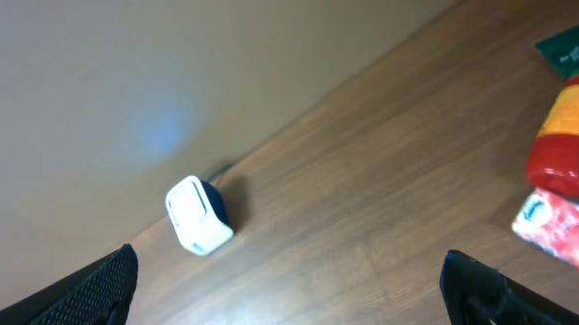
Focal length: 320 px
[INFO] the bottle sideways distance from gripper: 11.5 inches right
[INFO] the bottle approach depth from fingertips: 8.9 inches
